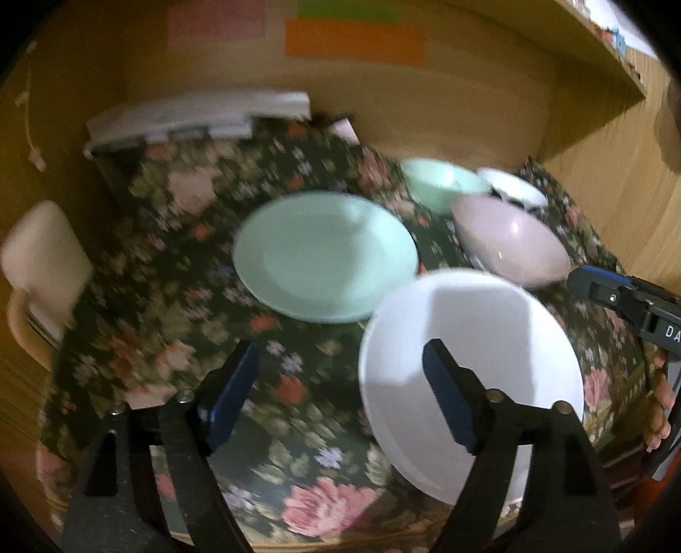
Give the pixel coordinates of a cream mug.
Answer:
[43,264]

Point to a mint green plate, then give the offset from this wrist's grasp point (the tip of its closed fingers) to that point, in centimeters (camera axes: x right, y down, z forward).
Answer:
(325, 255), offset (-1.5, -5.5, 13.9)

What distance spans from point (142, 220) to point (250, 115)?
169mm

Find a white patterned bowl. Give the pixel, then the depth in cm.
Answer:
[513, 187], 41.0 cm

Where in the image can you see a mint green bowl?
[442,182]

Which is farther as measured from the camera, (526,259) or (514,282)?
(526,259)

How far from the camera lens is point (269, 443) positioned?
0.446 feet

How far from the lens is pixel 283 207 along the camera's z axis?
303 mm

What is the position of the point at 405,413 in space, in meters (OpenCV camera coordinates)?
(0.042, 0.089, 0.147)

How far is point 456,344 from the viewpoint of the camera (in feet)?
0.642

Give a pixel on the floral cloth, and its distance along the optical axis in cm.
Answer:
[178, 238], 26.0 cm

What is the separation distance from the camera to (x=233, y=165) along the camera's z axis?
24.0 cm

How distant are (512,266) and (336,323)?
0.162 m

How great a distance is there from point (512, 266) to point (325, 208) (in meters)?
0.223

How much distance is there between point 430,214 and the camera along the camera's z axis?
1.133 feet

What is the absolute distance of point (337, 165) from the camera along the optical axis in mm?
301

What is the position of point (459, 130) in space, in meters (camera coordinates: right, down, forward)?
(0.210, -0.255, 0.379)

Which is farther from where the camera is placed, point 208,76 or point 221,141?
point 208,76

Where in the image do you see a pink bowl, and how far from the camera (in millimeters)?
(510,238), 293 millimeters

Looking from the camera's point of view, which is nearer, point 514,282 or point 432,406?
point 432,406

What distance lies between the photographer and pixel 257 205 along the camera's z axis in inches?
11.69

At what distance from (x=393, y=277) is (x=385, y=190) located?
182 millimetres

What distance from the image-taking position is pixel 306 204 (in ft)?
1.029
